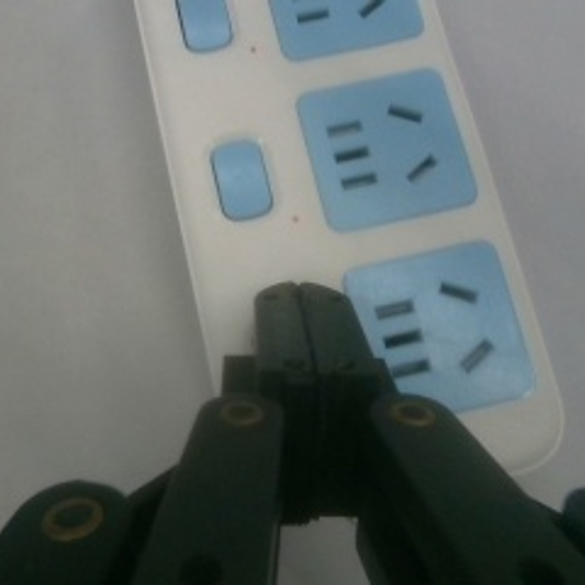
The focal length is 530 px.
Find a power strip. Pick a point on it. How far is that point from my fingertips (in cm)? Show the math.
Where the fingertips would meet: pixel (292, 323), depth ≈ 11.2 cm
Power strip: pixel (332, 174), depth ≈ 11.7 cm
Forward = object depth - fingertip depth = 11.7 - 11.2 = 0.5 cm
Right of the fingertips ≈ 0.9 cm
Down from the fingertips ≈ -3.3 cm
Straight-line distance = √(forward² + right² + down²) = √(0.5² + 0.9² + (-3.3)²) = 3.5 cm
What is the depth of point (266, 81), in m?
0.121
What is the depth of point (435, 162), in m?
0.117
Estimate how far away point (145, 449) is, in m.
0.136
